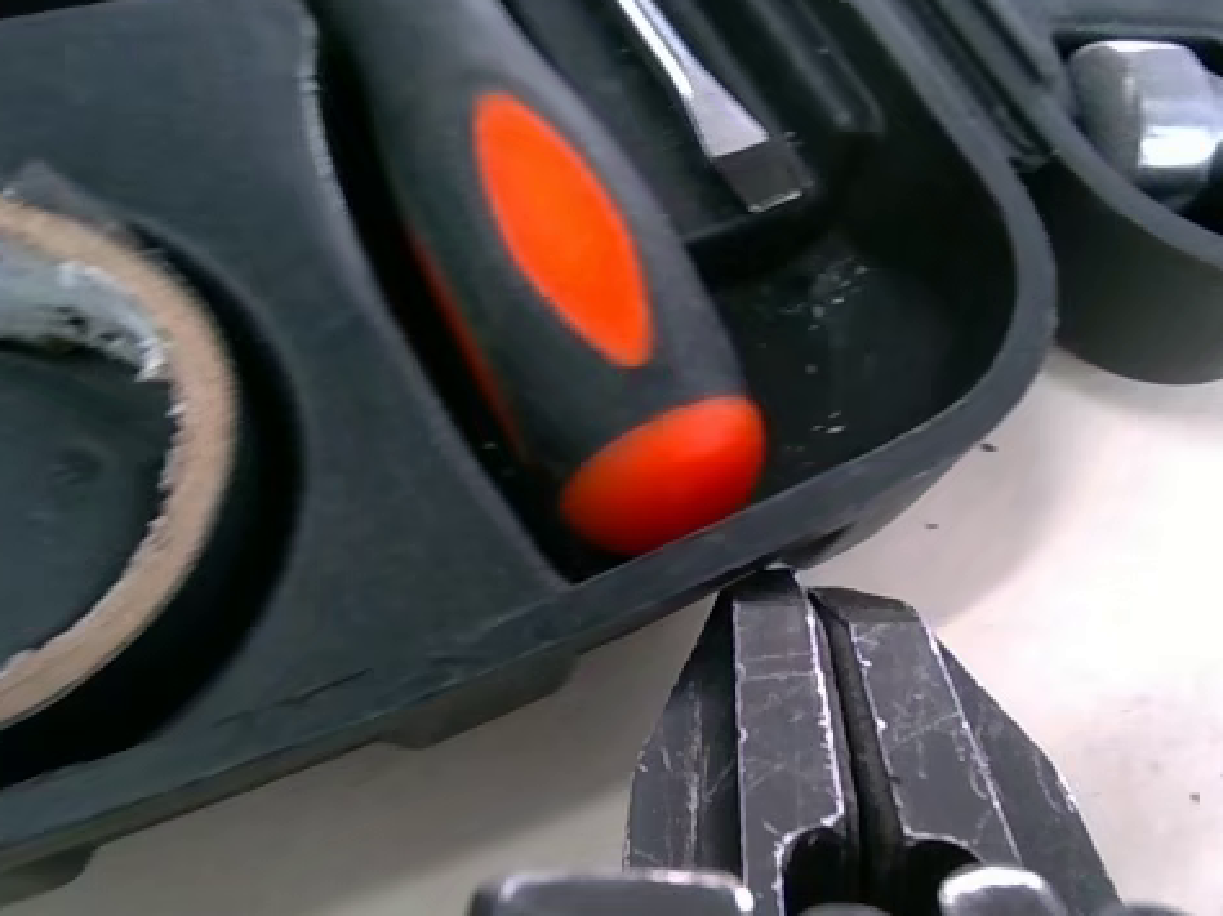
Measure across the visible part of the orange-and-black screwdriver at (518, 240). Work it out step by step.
True span ≈ 2.4 cm
Endpoints: (431, 285), (639, 178)
Apparent span = √((639 - 431)² + (285 - 178)²) = 234 px
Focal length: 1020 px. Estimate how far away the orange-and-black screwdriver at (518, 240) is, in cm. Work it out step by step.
Distance from the camera = focal length × true span / apparent span = 1020 × 2.4 / 234 = 10.5 cm
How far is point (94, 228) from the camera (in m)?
0.10
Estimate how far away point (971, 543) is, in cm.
13.0
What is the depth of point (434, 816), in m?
0.11
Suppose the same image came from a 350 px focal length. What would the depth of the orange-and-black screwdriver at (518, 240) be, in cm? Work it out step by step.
Distance from the camera = focal length × true span / apparent span = 350 × 2.4 / 234 = 3.6 cm
